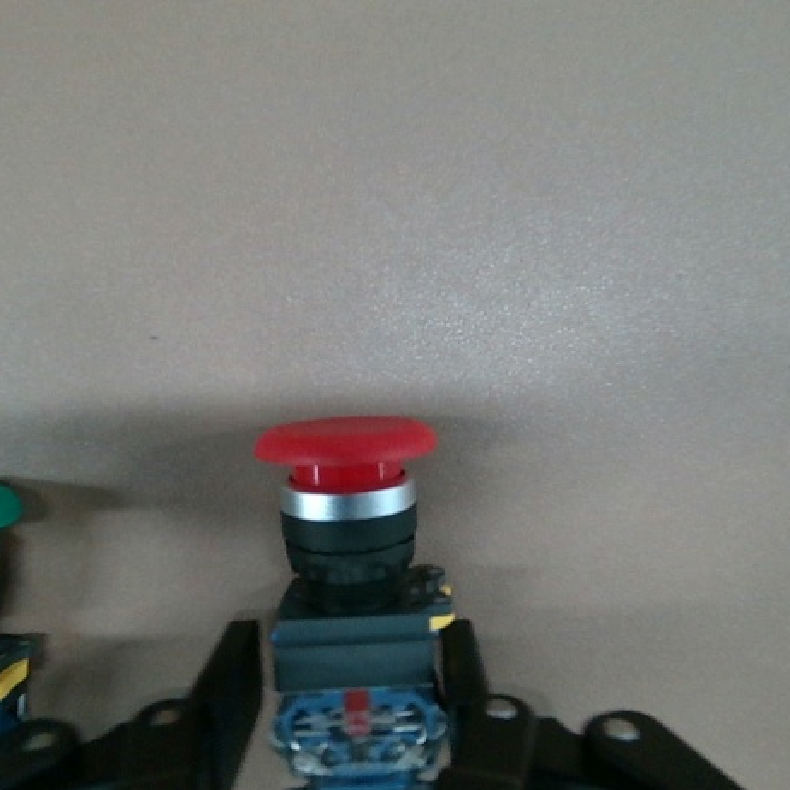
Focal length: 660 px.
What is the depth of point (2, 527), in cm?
16.2
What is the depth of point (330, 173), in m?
0.158
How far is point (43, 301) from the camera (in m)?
0.158
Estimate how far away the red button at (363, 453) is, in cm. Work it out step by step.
Actual span: about 3.8 cm
Endpoints: (255, 453), (424, 453)
Span in the image = 424 - 255 = 169 px
Distance from the camera = focal length * actual span / span in the image = 660 * 3.8 / 169 = 14.8 cm
